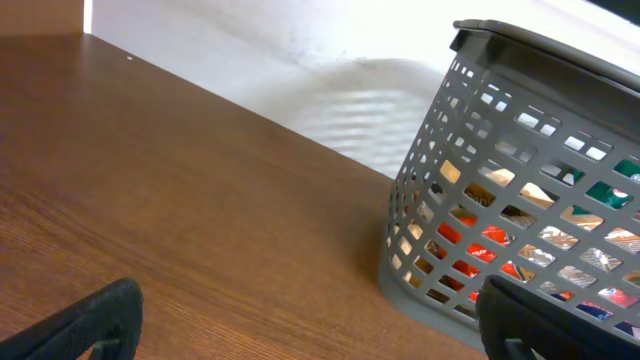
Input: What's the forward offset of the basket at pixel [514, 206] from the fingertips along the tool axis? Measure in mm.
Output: 147 millimetres.
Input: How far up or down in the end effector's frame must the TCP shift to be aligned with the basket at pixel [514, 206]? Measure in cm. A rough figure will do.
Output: Down by 6 centimetres.
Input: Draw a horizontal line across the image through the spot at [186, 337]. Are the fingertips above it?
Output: Yes.
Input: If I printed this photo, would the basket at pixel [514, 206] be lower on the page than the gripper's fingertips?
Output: No.
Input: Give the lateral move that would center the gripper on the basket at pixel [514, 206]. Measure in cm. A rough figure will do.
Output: Right by 15 centimetres.
